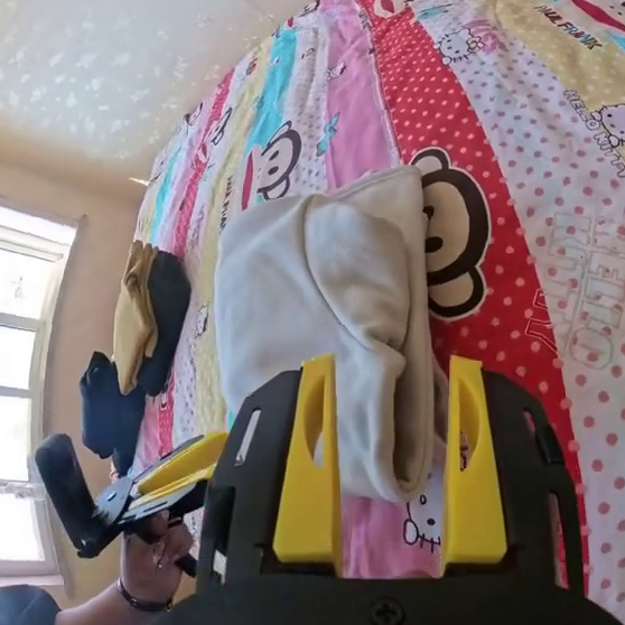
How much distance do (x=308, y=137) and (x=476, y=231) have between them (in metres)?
0.401

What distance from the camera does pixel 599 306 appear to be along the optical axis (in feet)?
0.586

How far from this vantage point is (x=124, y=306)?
729 millimetres

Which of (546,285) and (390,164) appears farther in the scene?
(390,164)

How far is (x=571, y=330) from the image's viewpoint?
0.620ft

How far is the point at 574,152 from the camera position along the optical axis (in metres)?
0.221

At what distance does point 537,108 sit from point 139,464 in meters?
1.118

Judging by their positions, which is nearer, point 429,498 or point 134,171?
point 429,498

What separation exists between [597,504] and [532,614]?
208 mm

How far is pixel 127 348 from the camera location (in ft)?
2.351

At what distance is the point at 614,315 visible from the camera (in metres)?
0.168

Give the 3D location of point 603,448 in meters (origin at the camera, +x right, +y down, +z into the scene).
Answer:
(0.204, 0.089, 0.142)

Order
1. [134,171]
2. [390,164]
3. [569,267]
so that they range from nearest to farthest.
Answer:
[569,267], [390,164], [134,171]

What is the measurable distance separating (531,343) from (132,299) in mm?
774

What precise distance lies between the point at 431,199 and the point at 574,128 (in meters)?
0.179

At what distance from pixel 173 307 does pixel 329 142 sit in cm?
46.7

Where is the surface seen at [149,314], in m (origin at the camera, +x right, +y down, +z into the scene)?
(-0.374, -0.008, 0.689)

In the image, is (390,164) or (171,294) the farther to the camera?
(171,294)

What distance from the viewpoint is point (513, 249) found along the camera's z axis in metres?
0.246

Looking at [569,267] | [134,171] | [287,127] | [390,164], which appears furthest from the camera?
[134,171]

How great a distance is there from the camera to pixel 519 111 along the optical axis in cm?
27.4

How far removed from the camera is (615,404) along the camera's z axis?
0.147 meters

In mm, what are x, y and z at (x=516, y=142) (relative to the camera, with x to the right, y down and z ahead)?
(203, -195, 268)
